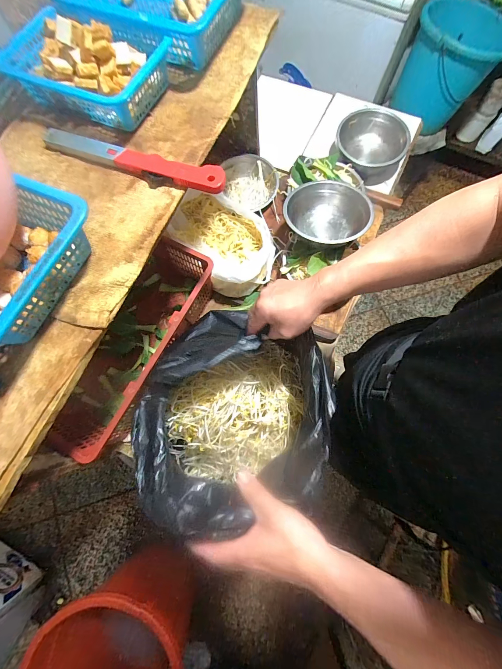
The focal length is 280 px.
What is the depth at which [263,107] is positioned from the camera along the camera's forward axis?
102.9 centimetres

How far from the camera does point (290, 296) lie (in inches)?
15.38

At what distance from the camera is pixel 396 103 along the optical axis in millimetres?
1409

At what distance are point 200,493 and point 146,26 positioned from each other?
26.58 inches

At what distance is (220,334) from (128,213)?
0.252m

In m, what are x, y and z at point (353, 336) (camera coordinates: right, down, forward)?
(0.531, 0.013, 1.433)

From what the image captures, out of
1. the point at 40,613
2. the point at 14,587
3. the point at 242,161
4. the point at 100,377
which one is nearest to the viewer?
the point at 100,377

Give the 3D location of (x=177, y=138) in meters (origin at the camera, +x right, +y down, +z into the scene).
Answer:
(-0.112, -0.299, 0.420)

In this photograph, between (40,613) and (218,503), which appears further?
(40,613)

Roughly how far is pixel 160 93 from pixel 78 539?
1.646m

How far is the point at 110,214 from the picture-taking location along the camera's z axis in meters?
0.385

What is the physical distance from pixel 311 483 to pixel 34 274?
0.427 m

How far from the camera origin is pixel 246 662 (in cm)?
107.7

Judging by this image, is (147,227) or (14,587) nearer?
(147,227)

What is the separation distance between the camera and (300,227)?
0.646 m

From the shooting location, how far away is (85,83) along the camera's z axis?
0.400 metres

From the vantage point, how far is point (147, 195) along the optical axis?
39.7 cm

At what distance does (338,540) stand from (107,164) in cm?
60.5

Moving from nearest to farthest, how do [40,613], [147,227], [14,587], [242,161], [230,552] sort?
[230,552]
[147,227]
[242,161]
[14,587]
[40,613]

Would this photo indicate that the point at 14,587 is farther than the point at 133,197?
Yes

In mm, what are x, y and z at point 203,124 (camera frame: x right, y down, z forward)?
(-74, -330, 432)

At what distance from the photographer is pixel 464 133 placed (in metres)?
1.400
